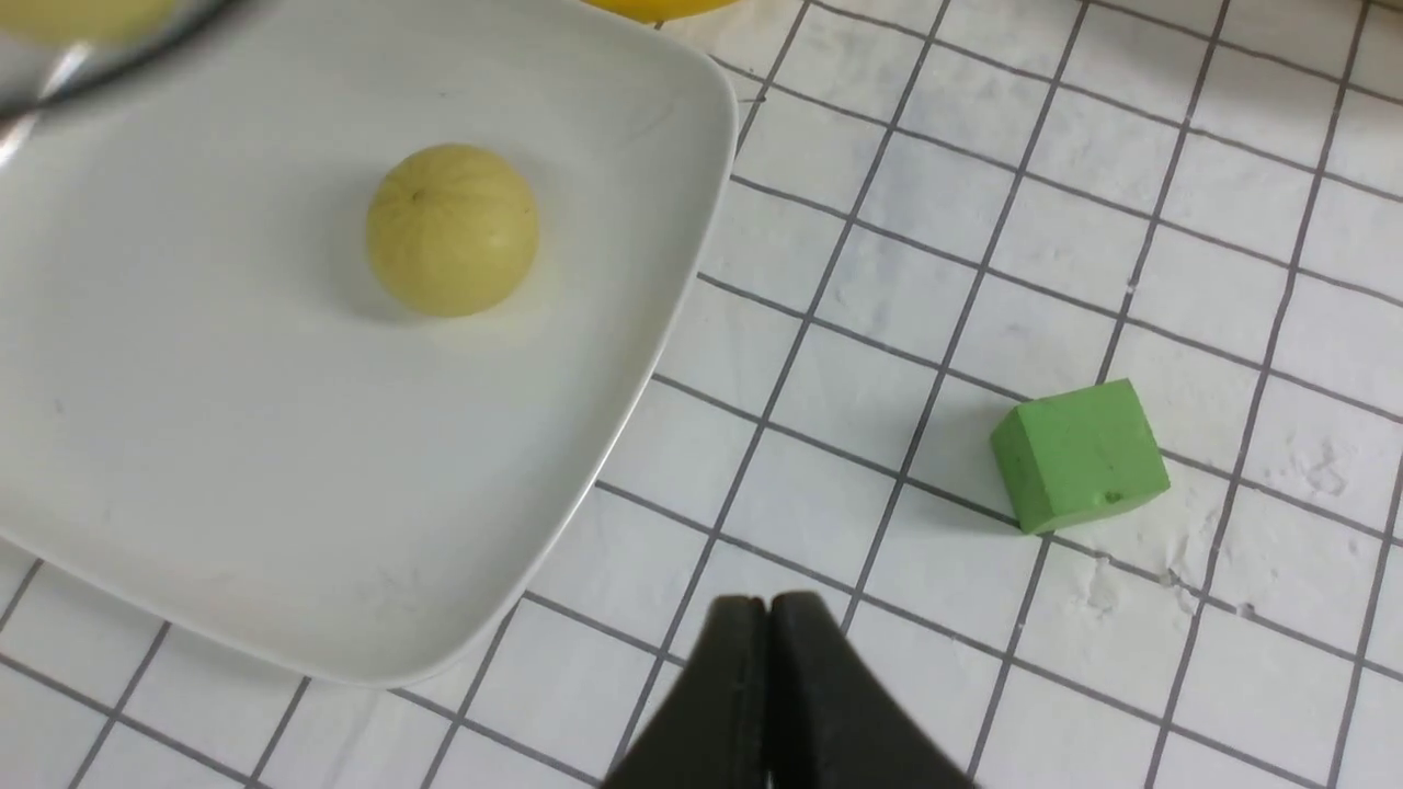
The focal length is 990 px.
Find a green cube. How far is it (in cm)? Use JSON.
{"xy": [1080, 455], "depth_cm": 28.4}
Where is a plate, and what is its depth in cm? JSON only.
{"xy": [220, 460], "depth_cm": 32.1}
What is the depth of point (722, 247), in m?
0.347
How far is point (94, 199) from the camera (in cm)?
35.2
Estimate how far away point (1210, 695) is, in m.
0.296
